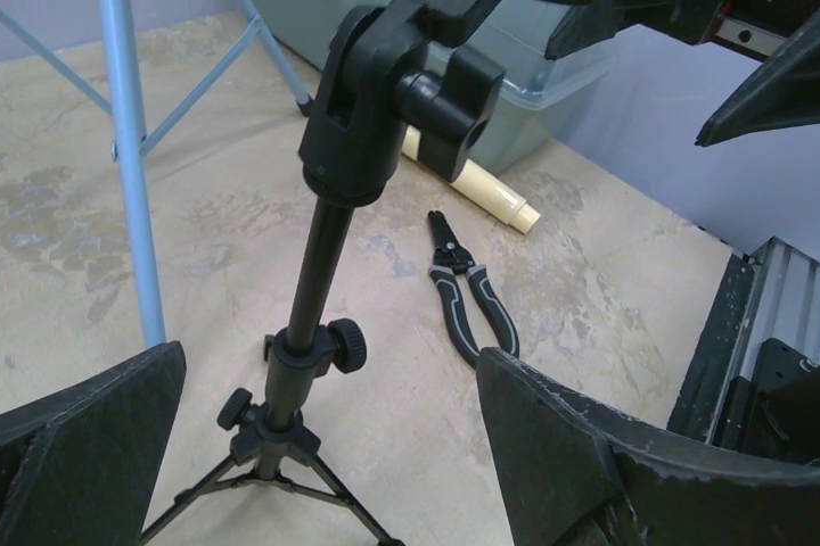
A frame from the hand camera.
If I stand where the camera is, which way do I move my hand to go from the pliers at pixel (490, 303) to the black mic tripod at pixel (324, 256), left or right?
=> left
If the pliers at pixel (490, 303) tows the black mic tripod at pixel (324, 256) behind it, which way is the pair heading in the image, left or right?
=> right
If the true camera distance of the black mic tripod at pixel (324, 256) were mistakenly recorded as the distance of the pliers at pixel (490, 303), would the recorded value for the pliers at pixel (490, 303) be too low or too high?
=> too low
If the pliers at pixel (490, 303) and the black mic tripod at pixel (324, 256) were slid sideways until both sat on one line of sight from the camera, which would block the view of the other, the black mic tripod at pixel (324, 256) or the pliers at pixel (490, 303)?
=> the black mic tripod
